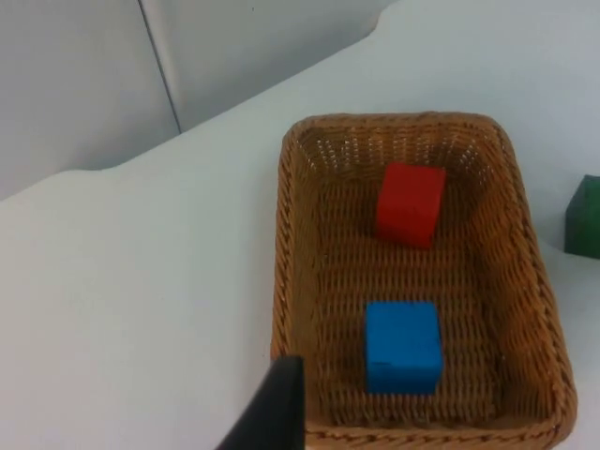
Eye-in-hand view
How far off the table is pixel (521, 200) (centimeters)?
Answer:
About 6.4 cm
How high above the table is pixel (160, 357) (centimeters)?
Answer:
About 0.0 cm
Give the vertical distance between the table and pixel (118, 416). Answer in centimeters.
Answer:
About 0.0 cm
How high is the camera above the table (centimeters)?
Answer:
About 42.9 cm
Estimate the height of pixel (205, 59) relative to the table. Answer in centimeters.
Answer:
About 5.0 cm
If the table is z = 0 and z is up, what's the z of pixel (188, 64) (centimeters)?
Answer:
About 5.3 cm
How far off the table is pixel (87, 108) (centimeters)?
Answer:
About 5.6 cm
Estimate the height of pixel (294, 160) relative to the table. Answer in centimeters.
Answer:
About 6.6 cm
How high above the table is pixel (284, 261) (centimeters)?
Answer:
About 6.3 cm
